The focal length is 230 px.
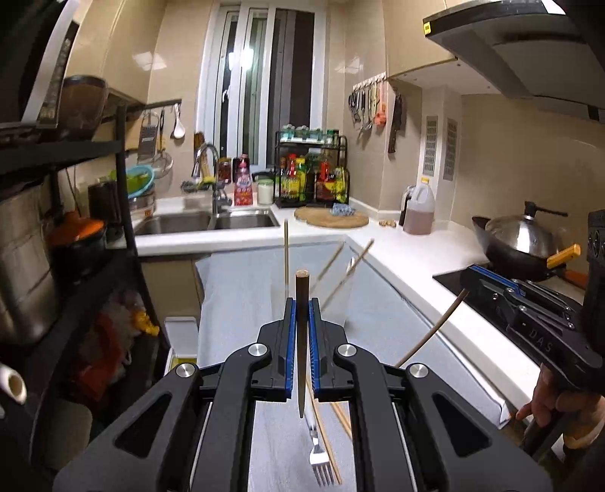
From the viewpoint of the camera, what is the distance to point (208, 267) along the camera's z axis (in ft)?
2.468

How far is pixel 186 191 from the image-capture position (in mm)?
1050

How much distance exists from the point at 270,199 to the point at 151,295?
808 millimetres

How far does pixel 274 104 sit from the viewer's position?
123.2 centimetres

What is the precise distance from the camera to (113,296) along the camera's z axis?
67.4cm

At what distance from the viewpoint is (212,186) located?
1088 millimetres

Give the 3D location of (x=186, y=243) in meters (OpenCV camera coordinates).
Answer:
(-0.411, -0.010, 0.748)

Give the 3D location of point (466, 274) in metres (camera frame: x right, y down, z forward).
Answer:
(0.139, 0.024, 0.161)

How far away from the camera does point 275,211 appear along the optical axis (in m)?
1.168

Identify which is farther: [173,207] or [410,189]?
[173,207]

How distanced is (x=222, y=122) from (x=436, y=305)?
1411 millimetres

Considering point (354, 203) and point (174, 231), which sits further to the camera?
point (354, 203)

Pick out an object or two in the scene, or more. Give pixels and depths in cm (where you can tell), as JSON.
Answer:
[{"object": "fork", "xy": [319, 454]}, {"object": "grey mat", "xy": [377, 322], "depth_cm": 49.5}, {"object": "dark brown chopstick", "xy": [301, 340]}, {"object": "wok", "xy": [512, 260]}]

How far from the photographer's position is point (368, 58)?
876 millimetres

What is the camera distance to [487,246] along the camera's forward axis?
47.3 cm

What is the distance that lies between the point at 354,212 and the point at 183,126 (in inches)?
41.55

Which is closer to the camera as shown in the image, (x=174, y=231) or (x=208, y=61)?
(x=174, y=231)

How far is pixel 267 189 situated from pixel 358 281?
0.818 metres
